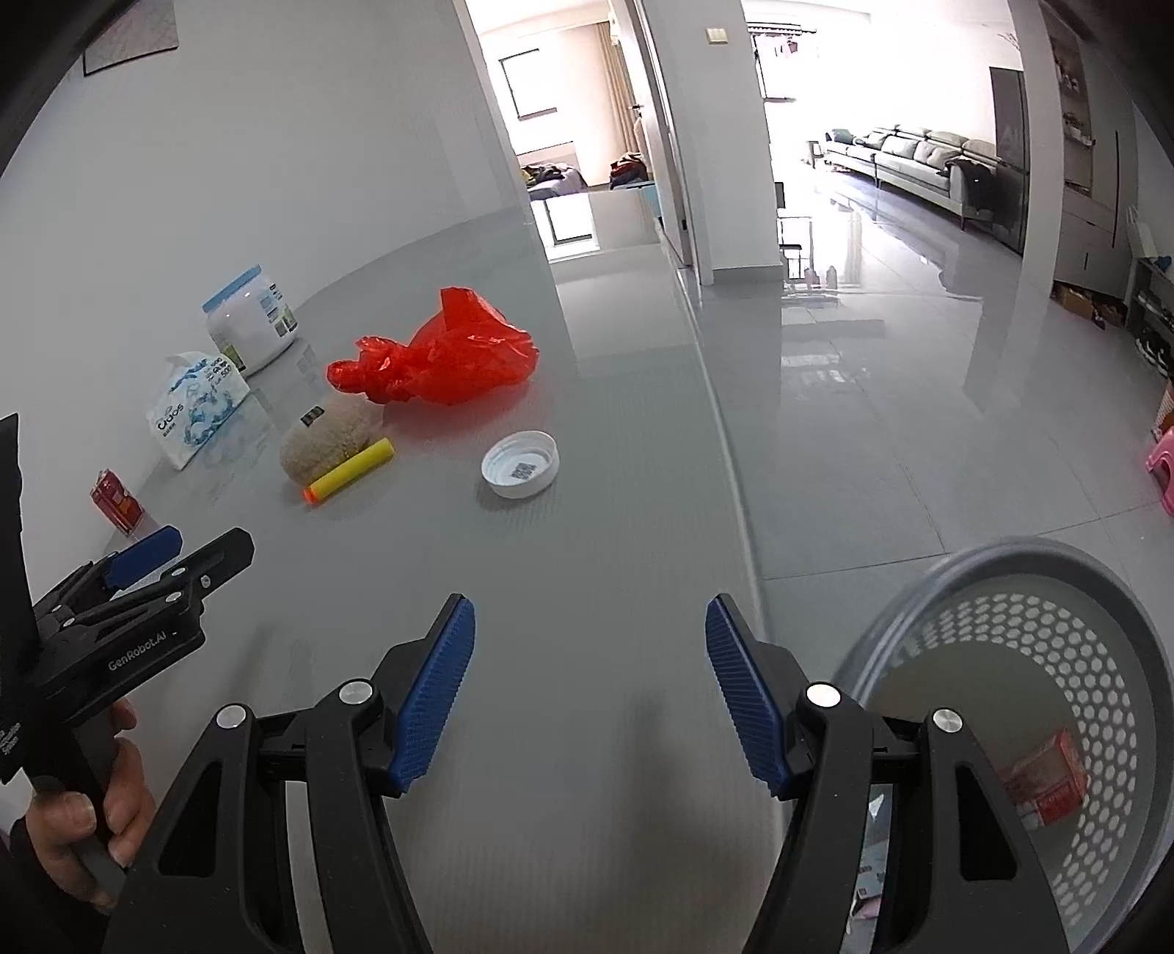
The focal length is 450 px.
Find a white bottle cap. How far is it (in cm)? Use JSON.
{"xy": [522, 464], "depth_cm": 23.5}
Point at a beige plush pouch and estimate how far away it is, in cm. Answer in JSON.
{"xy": [327, 437], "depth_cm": 26.4}
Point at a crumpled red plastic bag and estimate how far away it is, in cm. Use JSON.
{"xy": [441, 360], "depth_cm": 25.7}
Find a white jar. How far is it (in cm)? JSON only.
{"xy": [250, 316], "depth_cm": 51.8}
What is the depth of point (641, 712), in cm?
14.5
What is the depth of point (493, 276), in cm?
51.4
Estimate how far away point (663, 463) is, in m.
0.223
